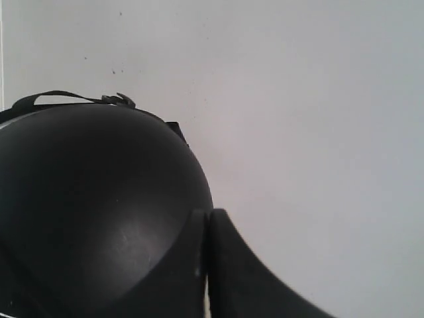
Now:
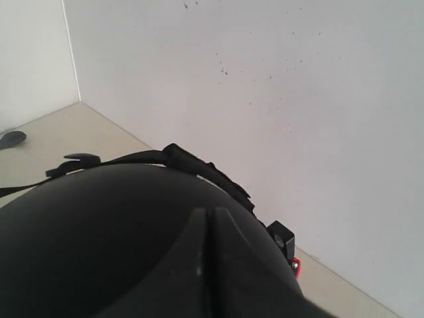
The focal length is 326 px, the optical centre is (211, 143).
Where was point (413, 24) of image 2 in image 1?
[250, 101]
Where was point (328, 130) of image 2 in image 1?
[209, 167]
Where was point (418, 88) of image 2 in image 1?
[256, 139]
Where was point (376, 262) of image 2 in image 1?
hidden
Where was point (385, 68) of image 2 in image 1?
[238, 126]
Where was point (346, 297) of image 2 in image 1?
hidden
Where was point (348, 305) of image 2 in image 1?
hidden
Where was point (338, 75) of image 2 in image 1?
[213, 130]
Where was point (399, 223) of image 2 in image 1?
[257, 234]
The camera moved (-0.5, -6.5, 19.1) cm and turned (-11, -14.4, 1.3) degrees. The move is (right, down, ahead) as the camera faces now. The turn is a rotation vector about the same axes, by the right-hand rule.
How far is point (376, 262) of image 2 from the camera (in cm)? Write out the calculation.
In image 1: hidden, so can't triangulate
Depth by eye: about 57.5 cm
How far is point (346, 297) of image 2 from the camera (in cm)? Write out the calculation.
In image 1: hidden, so can't triangulate
Depth by eye: about 62.3 cm
